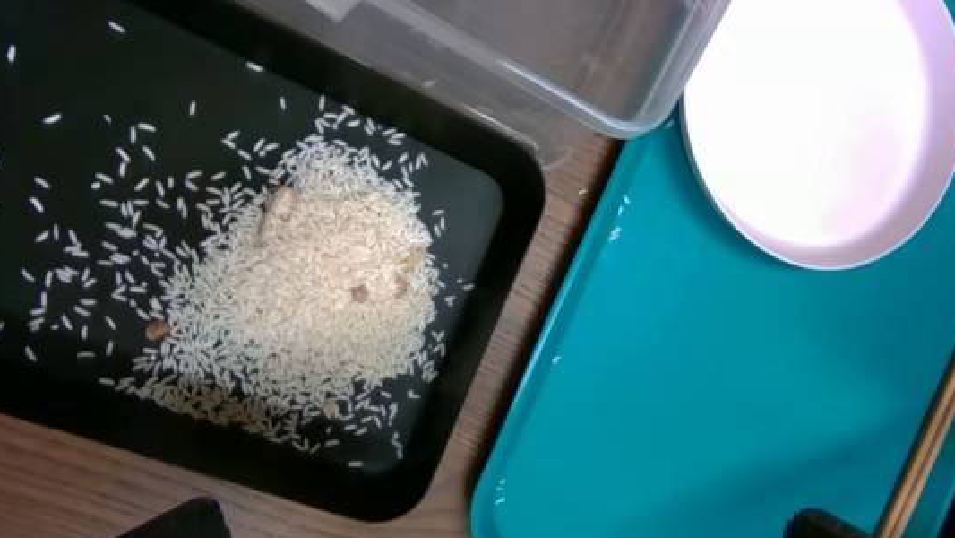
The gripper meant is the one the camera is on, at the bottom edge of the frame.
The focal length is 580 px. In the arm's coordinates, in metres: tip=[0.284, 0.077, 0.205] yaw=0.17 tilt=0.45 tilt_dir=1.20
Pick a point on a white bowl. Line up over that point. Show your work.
White bowl: pixel (826, 95)
Spot straight below the gripper: (407, 360)
Error right in the image ~ 0.247 m
Error up in the image ~ 0.154 m
Image right, in the arm's axes = (cos(yaw), sin(yaw)) = (cos(0.17), sin(0.17)) = (0.986, 0.169)
Image up, in the arm's axes = (-sin(yaw), cos(yaw)) = (-0.169, 0.986)
Move = error right * image right + error up * image up = 0.247 * (0.986, 0.169) + 0.154 * (-0.169, 0.986) = (0.218, 0.194) m
New position = tip + move = (0.284, 0.077) + (0.218, 0.194) = (0.502, 0.271) m
Length of the move = sqrt(0.218**2 + 0.194**2) = 0.292 m
Lined up before the move (within 0.02 m)? 0.292 >= 0.02, so no
